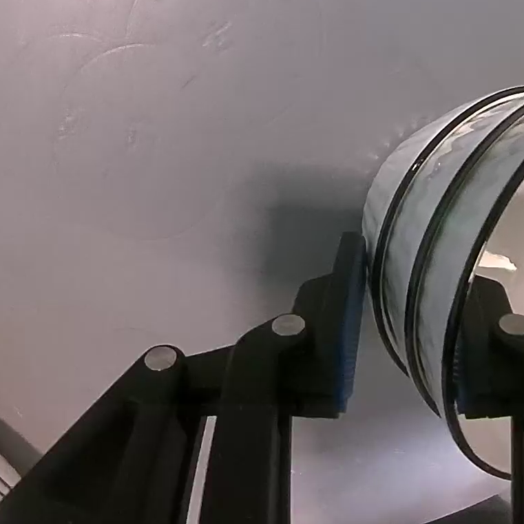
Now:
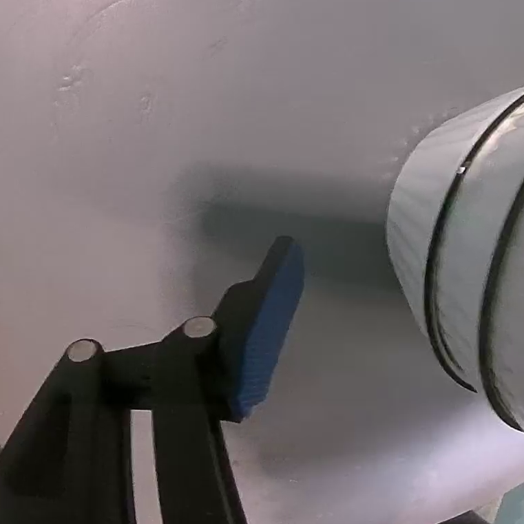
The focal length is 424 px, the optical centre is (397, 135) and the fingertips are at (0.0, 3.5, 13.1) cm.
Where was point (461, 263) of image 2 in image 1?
[401, 258]
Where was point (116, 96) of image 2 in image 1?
[106, 136]
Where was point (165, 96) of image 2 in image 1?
[149, 132]
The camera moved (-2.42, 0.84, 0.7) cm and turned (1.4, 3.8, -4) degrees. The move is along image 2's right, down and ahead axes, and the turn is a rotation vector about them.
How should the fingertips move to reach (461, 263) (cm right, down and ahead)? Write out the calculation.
Match in image 1: (401, 258)
Lens distortion: small
Corrected for the turn = (401, 258) rotated by (-1.4, -3.8, 4) degrees = (364, 269)
Parallax in x = 364 - 461 = -97 px
Pixels from centre = 364 - 397 = -33 px
Depth = (focal length * move right - pixels from centre * move ahead) / parallax = (424 * (-2.42) - (-33) * 0.7) / (-97) = (-1026.08 - (-23.1)) / (-97) = -1002.98 / (-97) = 10.3 cm
Right of the camera: about 1.6 cm
Down from the camera: about 3.3 cm
Offset = (right, down, depth) - fingertips = (1.6, 3.3, 10.3) - (0.0, 3.5, 13.1) = (1.6, -0.2, -2.8) cm
Between the fingers? maybe
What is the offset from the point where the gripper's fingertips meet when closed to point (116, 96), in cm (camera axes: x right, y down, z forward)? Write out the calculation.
Match in image 1: (106, 136)
Lens distortion: too large to triangulate
Depth: about 11.5 cm
Right of the camera: about -9.2 cm
Down from the camera: about -1.3 cm
Offset = (right, down, depth) - fingertips = (-9.2, -1.3, 11.5) - (0.0, 3.5, 13.1) = (-9.2, -4.8, -1.6) cm
Between the fingers? no
